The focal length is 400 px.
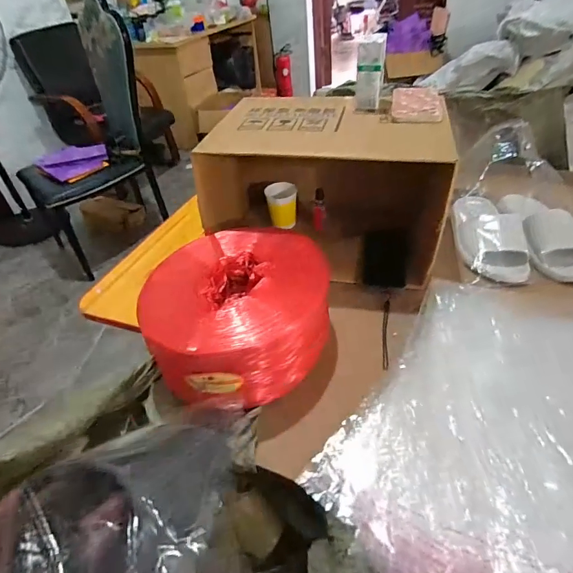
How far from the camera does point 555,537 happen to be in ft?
1.258

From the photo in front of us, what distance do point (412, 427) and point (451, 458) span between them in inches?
1.99

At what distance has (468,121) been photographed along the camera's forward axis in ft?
3.893

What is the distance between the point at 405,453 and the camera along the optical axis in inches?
17.59

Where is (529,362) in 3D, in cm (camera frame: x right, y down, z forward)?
(33.8, 10.6, 55.5)

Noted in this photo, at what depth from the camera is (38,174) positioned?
197.9 centimetres

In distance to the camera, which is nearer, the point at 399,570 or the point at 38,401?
the point at 399,570

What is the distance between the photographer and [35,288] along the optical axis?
7.031 feet

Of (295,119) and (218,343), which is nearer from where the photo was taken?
(218,343)

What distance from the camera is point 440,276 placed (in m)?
0.768

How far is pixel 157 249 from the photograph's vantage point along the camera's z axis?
98.2 centimetres

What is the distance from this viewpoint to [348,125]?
0.692 meters

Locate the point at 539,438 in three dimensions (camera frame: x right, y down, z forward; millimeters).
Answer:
(294, 177, 465)

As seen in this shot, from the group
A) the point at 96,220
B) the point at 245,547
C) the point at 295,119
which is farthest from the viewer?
the point at 96,220

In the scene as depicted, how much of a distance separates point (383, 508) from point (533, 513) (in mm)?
150

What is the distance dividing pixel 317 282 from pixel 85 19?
209.4cm

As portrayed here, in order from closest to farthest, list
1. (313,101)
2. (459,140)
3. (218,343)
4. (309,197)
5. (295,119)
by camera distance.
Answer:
(218,343), (295,119), (313,101), (309,197), (459,140)

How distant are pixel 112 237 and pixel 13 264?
0.554 metres

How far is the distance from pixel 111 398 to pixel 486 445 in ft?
1.637

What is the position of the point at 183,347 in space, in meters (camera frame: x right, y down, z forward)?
(-0.125, 0.075, 0.488)

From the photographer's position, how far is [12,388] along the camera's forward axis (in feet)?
5.286

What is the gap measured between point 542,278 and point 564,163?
667mm

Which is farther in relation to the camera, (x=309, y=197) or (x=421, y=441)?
(x=309, y=197)
